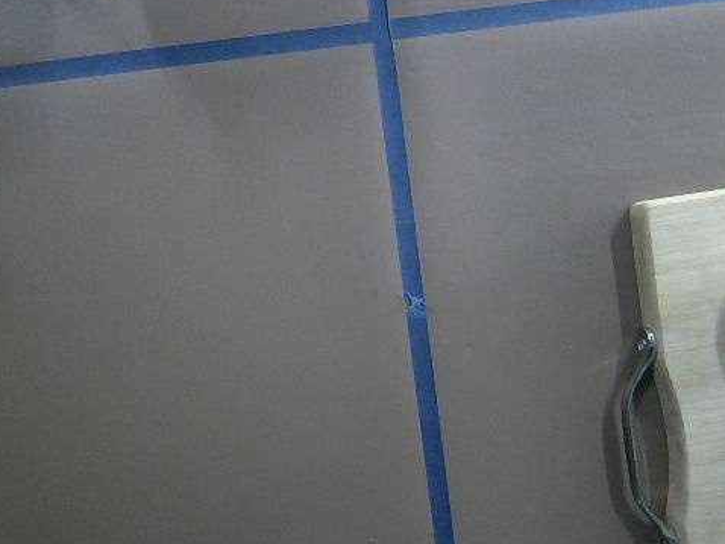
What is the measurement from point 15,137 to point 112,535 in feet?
0.648

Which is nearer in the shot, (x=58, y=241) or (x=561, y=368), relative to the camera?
(x=58, y=241)

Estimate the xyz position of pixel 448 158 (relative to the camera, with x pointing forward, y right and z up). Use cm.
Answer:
(34.5, 4.1, 5.5)

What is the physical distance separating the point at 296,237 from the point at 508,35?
142mm

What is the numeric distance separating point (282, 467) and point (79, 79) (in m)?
0.210

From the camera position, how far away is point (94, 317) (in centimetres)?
33.3

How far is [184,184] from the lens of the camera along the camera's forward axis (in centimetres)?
33.4

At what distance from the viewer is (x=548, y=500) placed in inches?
14.04

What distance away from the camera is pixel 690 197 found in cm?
34.5

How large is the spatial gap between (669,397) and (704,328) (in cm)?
3.7

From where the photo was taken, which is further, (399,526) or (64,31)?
(399,526)

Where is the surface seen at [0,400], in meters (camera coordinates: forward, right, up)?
(0.331, -0.173, -0.062)

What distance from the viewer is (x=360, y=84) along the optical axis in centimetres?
33.9

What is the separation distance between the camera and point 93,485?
1.104 feet

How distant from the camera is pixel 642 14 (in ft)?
1.148

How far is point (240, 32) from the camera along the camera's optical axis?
0.333 metres

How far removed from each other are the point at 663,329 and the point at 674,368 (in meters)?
0.020

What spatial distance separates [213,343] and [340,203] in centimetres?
9.2

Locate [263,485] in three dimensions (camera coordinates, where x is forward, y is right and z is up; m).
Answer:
(0.344, -0.049, -0.105)

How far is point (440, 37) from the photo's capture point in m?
0.342

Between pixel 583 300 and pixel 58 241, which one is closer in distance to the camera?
pixel 58 241
